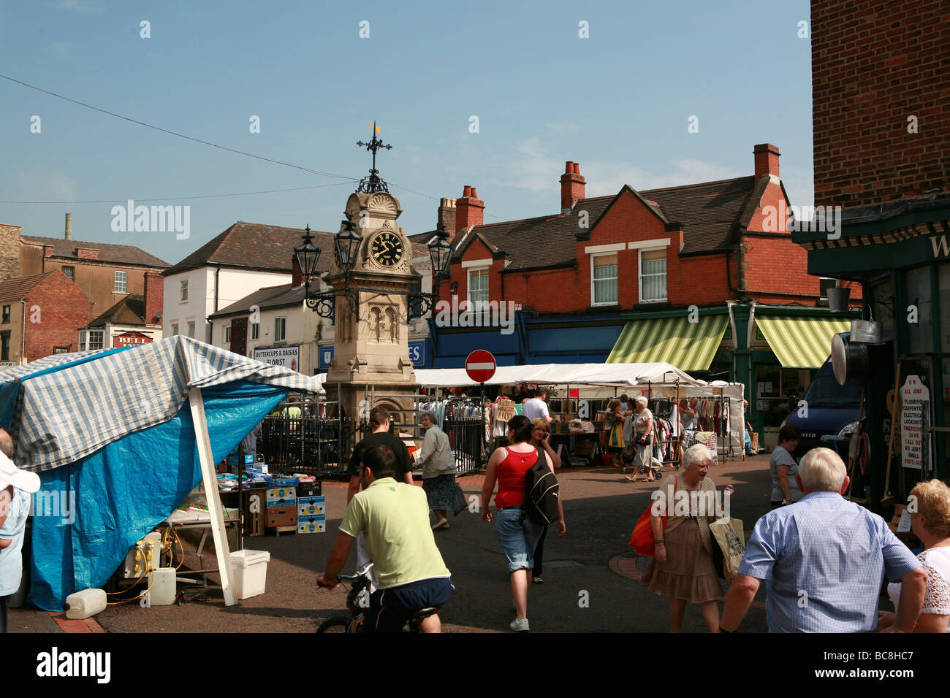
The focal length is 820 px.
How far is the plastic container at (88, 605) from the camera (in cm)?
745.5
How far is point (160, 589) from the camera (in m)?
7.85
